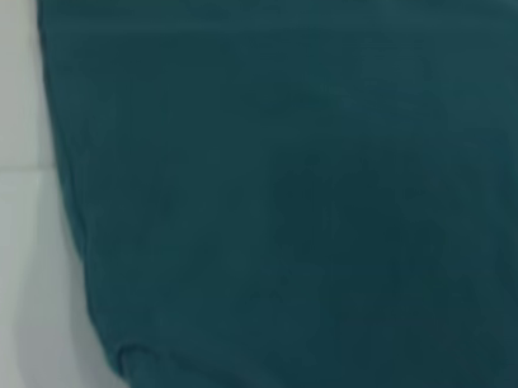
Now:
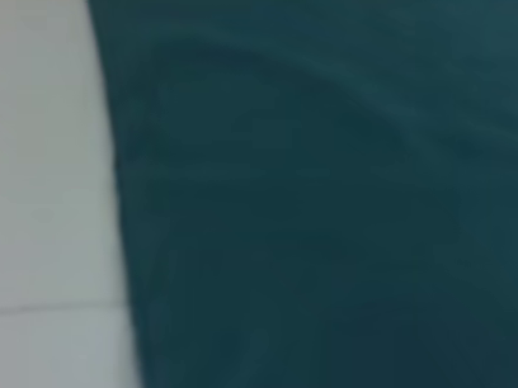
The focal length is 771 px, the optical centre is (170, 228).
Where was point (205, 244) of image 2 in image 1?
[136, 102]
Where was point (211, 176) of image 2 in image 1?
[144, 31]
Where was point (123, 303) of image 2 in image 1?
[48, 167]
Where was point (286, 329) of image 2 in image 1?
[222, 187]
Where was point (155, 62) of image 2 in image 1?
out of view
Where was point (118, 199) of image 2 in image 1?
[42, 58]
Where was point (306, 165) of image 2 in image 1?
[248, 16]
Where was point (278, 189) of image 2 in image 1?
[217, 42]
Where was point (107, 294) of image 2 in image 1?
[29, 158]
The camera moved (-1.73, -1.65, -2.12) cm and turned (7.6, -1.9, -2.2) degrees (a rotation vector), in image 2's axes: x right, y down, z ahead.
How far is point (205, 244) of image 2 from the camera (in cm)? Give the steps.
In image 1: (136, 102)
Lens distortion: small
Corrected for the turn = (136, 102) rotated by (-7.6, 1.9, 2.2) degrees = (165, 205)
Parallax in x = 165 - 205 = -40 px
Pixels from centre = 165 - 170 = -5 px
Depth = (focal length * move right - pixels from centre * move ahead) / parallax = (771 * (-1.73) - (-5) * (-2.12)) / (-40) = (-1333.83 - 10.6) / (-40) = -1344.43 / (-40) = 33.6 cm
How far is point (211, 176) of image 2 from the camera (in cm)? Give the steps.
In image 1: (144, 31)
Lens distortion: small
Corrected for the turn = (144, 31) rotated by (-7.6, 1.9, 2.2) degrees = (175, 137)
Parallax in y = 137 - 176 = -39 px
Pixels from centre = 137 - 228 = -91 px
Depth = (focal length * move down - pixels from centre * move ahead) / parallax = (771 * (-1.65) - (-91) * (-2.12)) / (-39) = (-1272.15 - 192.92) / (-39) = -1465.07 / (-39) = 37.6 cm
